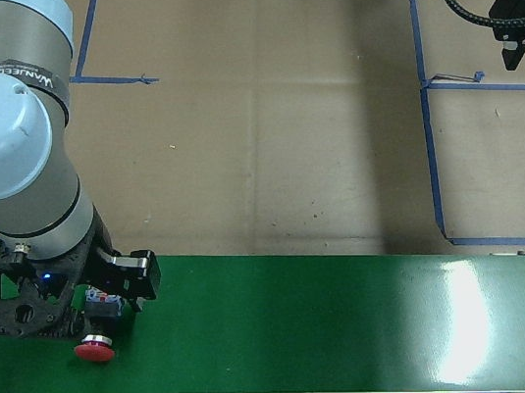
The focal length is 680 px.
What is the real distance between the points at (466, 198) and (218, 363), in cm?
38.7
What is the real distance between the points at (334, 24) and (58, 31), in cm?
55.5
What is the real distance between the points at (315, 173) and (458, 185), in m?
0.191
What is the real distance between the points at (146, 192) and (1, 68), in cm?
40.0
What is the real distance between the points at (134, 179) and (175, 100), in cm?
12.8
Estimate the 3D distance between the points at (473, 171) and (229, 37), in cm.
39.9
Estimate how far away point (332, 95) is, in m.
0.971
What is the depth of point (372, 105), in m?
0.963
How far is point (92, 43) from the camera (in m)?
0.995
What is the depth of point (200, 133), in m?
0.933
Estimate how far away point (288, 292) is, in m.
0.758
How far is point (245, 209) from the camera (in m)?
0.875
